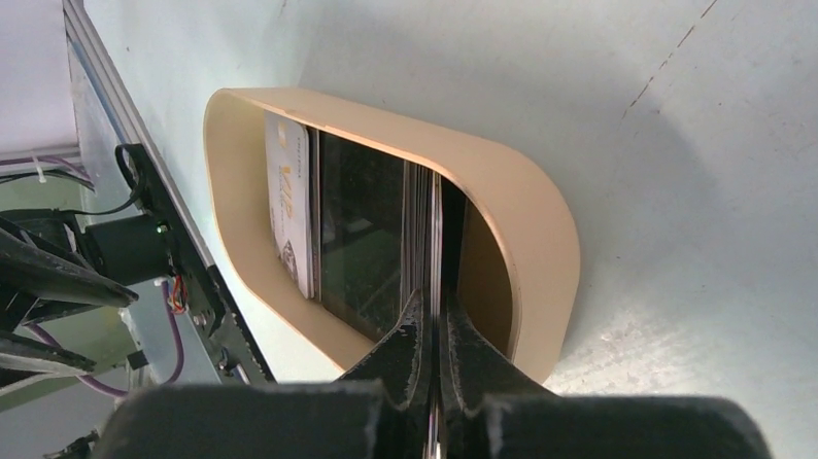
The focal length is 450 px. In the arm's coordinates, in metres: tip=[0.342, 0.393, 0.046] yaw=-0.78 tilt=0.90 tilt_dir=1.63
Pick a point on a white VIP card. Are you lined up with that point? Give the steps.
White VIP card: at (286, 138)
Spot straight below the gripper: (492, 271)
Error right in the picture ≈ -0.092 m
Error up in the picture ≈ 0.045 m
Picture right, in the arm's axes = (cos(yaw), sin(yaw)) = (cos(-0.78), sin(-0.78)) = (0.711, -0.703)
Picture up, in the arm's axes = (-sin(yaw), cos(yaw)) = (0.703, 0.711)
Move = error right × picture right + error up × picture up = -0.092 × (0.711, -0.703) + 0.045 × (0.703, 0.711) = (-0.034, 0.097) m
Goal = tip + move = (0.342, 0.393) + (-0.034, 0.097) = (0.308, 0.490) m
Length of the move = √((-0.034)² + 0.097²) = 0.103 m
Lined up (within 0.02 m)? 0.103 ≥ 0.02, so no
